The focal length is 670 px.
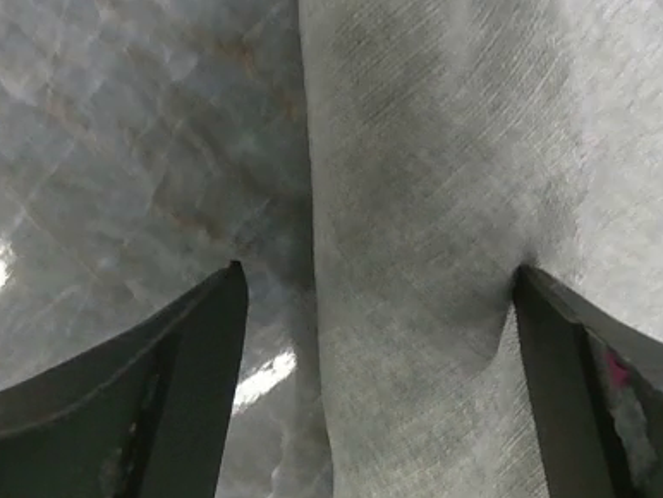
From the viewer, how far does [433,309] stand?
0.144 m

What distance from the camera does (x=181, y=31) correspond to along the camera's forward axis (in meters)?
0.135

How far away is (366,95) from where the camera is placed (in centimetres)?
13.1

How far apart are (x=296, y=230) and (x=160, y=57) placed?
0.049m

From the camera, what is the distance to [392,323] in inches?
5.72

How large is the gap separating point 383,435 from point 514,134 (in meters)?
0.072

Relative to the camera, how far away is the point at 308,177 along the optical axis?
0.507 feet

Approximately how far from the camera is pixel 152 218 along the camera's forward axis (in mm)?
147

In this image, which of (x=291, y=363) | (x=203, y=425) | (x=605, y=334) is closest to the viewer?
(x=605, y=334)

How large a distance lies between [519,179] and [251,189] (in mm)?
59

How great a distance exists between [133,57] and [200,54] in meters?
0.013

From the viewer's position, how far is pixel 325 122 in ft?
0.449

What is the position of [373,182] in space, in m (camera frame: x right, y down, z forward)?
(0.009, -0.014, 0.137)

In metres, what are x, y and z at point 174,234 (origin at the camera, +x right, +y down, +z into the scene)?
(-0.034, -0.003, 0.149)

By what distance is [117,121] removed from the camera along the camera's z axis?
13.7 centimetres

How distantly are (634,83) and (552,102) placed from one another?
0.048 metres

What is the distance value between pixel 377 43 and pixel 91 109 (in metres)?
0.058

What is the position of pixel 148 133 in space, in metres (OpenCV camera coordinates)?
(-0.038, -0.024, 0.140)

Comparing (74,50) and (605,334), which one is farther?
(74,50)

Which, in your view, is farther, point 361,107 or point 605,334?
point 361,107

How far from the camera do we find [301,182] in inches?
6.08

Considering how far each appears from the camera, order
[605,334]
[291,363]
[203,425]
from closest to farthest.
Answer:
[605,334] → [203,425] → [291,363]

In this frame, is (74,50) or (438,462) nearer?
(74,50)
